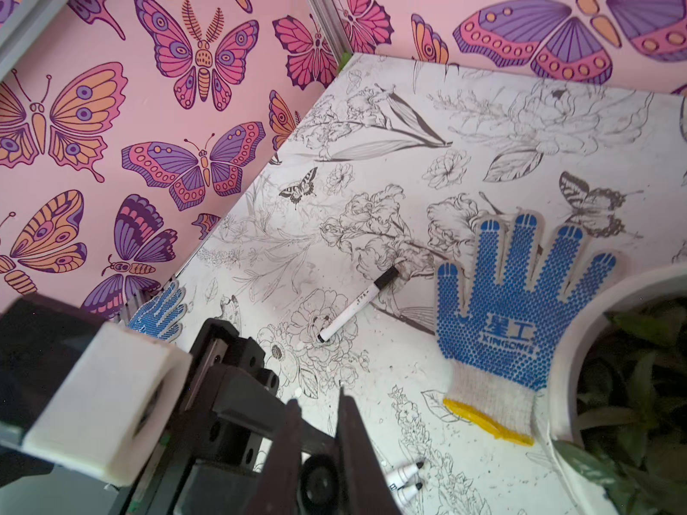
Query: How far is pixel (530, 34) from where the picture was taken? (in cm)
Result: 40.2
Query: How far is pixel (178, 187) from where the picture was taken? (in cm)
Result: 60.1
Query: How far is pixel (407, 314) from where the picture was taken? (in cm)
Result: 36.9
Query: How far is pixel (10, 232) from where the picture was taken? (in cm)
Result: 45.5
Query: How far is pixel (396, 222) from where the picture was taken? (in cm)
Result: 42.7
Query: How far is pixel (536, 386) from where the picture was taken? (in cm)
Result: 28.7
